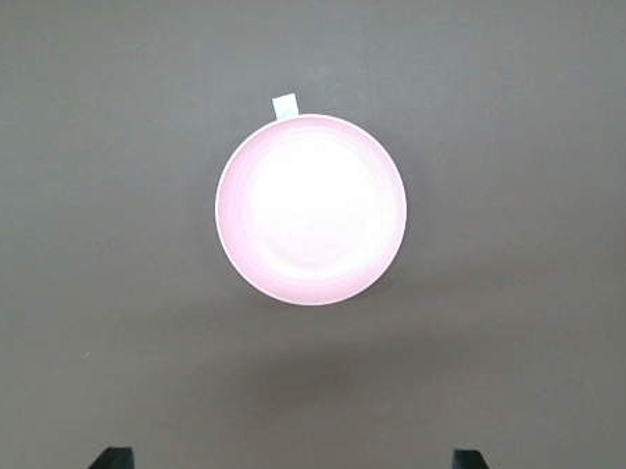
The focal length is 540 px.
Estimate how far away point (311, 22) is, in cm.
55.4
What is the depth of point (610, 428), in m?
0.619
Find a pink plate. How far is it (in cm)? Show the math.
Location: (311, 193)
Edge pixels: (220, 233), (403, 187)
Size in the image = sqrt((403 - 220)**2 + (233 - 187)**2) = 189 px
Actual size ~ 19.7 cm
Depth = focal length * actual size / size in the image = 540 * 19.7 / 189 = 56.3 cm
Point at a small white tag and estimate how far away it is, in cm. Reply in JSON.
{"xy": [286, 107], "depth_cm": 56.6}
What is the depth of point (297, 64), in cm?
56.0
